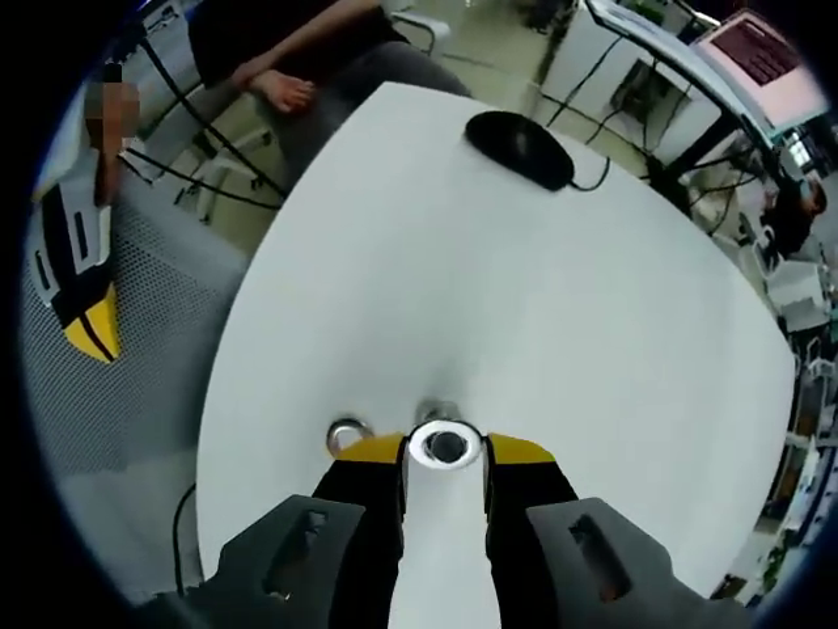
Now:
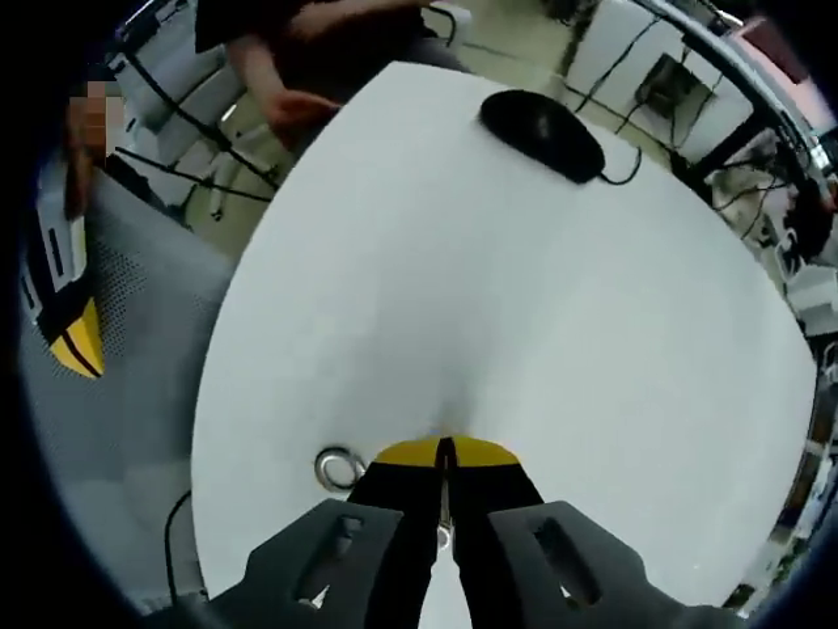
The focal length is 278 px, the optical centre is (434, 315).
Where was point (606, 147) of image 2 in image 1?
[576, 158]
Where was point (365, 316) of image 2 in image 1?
[370, 306]
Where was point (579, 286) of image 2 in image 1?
[551, 279]
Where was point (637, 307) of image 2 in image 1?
[604, 296]
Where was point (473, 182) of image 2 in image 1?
[459, 193]
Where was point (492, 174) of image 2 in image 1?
[476, 186]
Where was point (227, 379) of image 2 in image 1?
[239, 367]
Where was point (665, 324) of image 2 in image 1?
[632, 311]
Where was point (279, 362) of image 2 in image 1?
[291, 349]
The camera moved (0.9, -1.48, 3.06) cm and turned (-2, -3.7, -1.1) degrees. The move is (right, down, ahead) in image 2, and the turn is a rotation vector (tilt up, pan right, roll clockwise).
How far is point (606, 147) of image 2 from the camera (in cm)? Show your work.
Same point in image 1: (576, 158)
Lens distortion: too large to triangulate
Depth by eye ≈ 19.7 cm
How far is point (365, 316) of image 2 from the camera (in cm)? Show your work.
Same point in image 1: (370, 306)
Lens distortion: small
Corrected for the turn = (370, 306) rotated by (2, 3.7, 1.1) degrees = (389, 295)
Disparity in x = 389 - 365 = 24 px
Pixels from centre = 389 - 434 = -45 px
Depth = (focal length * move right - pixels from centre * move ahead) / disparity = (278 * 0.9 - (-45) * 3.06) / 24 = (250.2 - (-137.7)) / 24 = 387.9 / 24 = 16.2 cm
